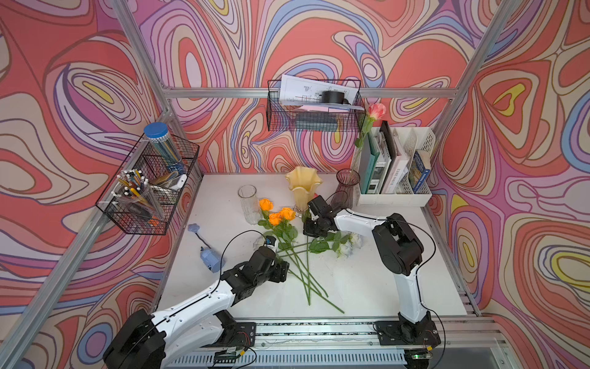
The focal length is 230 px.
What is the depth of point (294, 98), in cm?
88.3
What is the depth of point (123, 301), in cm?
72.5
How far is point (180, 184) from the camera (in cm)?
72.3
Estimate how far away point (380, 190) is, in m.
1.019
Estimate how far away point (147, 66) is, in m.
0.811
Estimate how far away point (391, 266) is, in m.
0.566
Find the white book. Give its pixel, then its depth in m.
(400, 165), 0.916 m
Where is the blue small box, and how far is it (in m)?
(418, 174), 1.030 m
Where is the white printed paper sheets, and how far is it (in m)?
(293, 89), 0.869 m
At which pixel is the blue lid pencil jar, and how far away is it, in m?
(159, 133), 0.703 m
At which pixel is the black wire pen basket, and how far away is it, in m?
(144, 197), 0.631 m
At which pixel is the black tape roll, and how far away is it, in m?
(336, 97), 0.837 m
